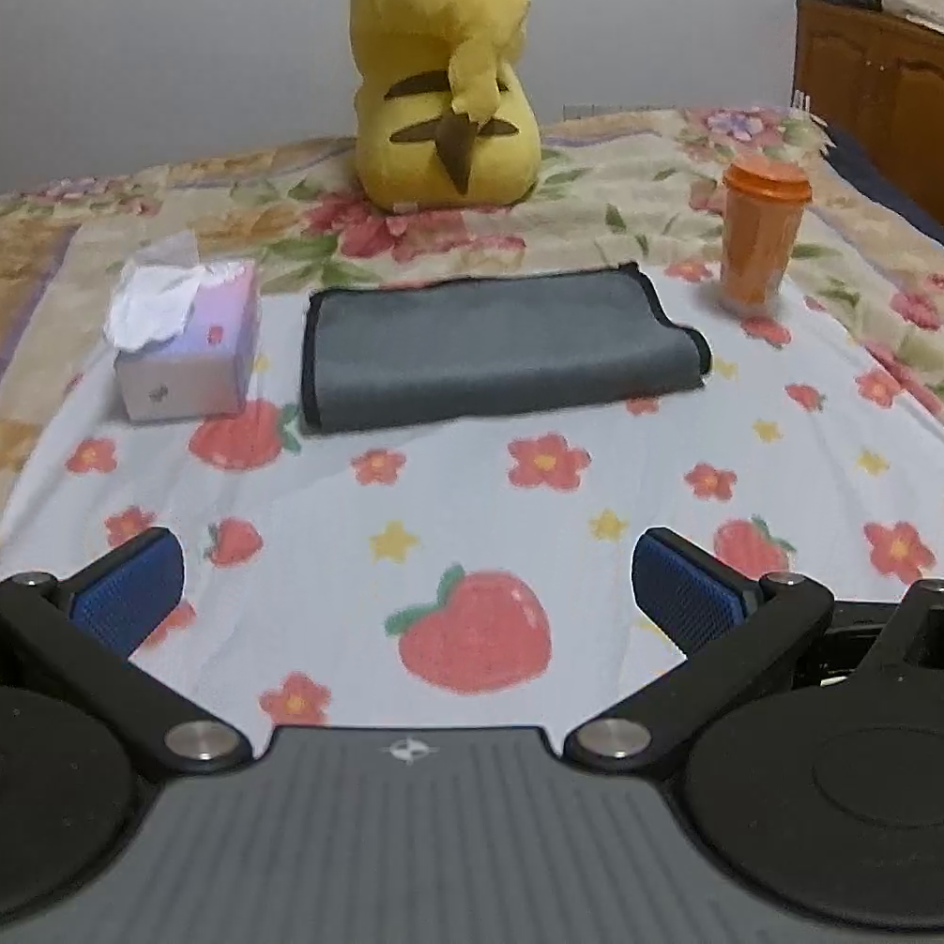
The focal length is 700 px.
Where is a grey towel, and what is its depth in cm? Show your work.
Position in the image: (393, 357)
Edges: (302, 363), (694, 330)
Apparent size = √((694 − 302)² + (363 − 330)²) = 393 px
Physical size ≈ 29.8 cm
Depth = focal length × physical size / apparent size = 700 × 29.8 / 393 = 53.1 cm
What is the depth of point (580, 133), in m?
1.053
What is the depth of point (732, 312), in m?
0.587
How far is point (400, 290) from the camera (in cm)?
61.9
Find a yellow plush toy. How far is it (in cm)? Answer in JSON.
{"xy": [440, 6], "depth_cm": 69.3}
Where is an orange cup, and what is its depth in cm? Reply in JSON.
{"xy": [768, 191], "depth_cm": 50.8}
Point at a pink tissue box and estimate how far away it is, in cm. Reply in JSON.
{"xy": [195, 373], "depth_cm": 47.2}
